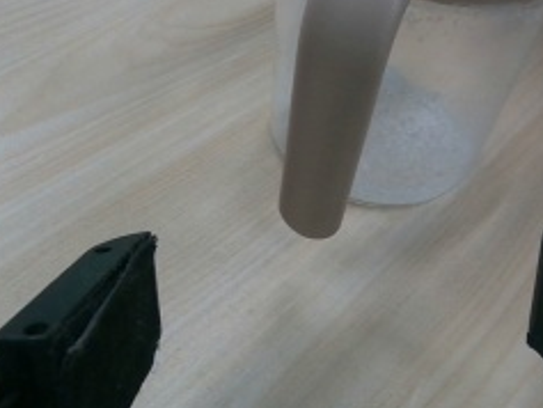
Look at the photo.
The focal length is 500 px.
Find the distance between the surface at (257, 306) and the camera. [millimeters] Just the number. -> 145
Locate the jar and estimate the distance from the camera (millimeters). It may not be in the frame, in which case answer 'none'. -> (418, 95), 133 mm
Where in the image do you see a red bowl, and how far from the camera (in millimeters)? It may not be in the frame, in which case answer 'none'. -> none
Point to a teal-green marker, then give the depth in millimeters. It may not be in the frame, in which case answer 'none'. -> none
